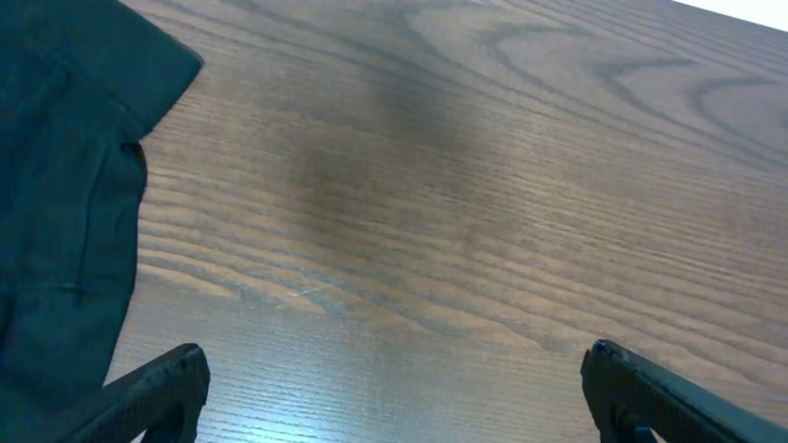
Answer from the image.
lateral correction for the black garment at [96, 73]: 22 cm left
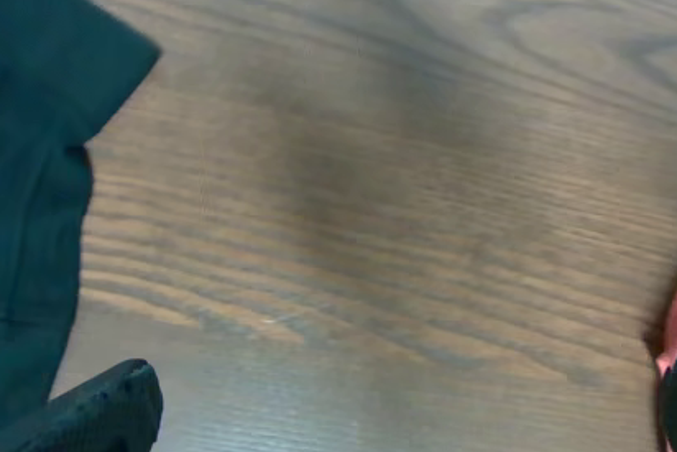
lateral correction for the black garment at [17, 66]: 25 cm left
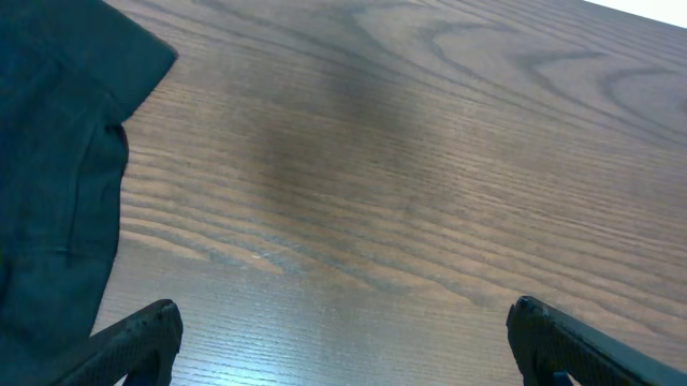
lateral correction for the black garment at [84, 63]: 22 cm left
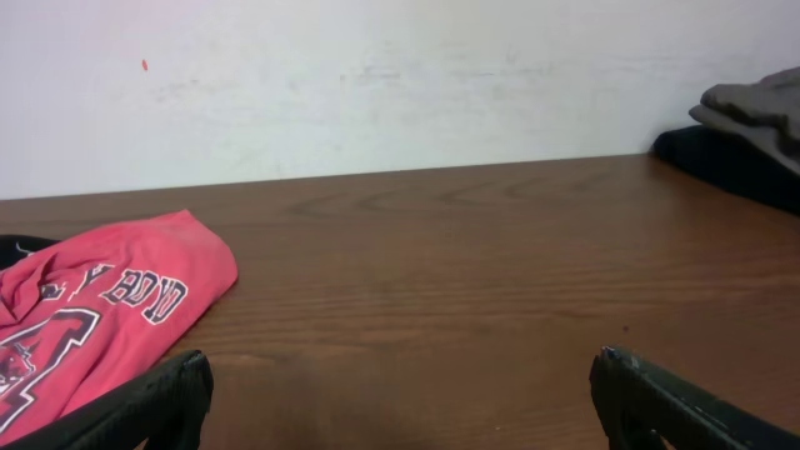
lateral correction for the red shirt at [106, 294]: 26 cm left
